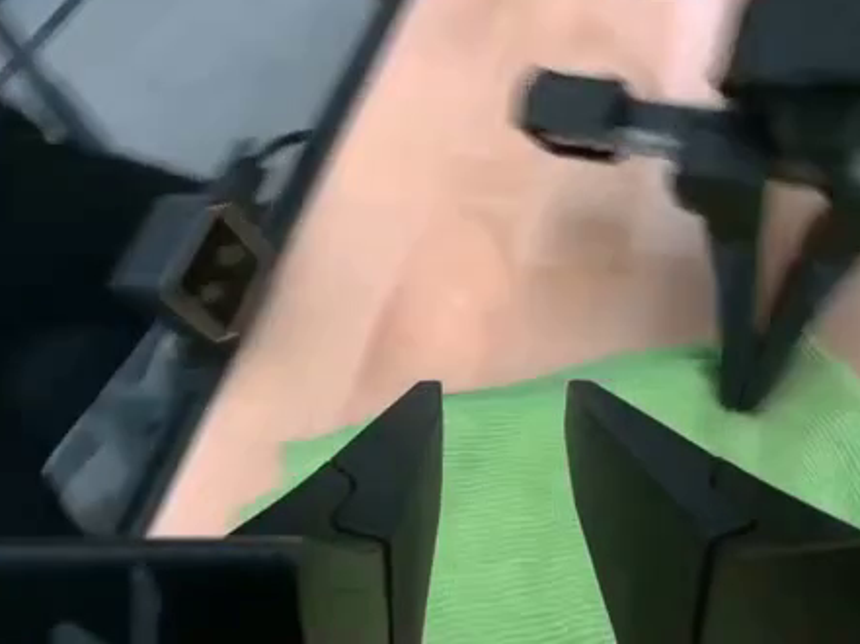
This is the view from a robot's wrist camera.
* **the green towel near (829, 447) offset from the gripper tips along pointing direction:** 3 inches
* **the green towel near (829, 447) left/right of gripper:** right
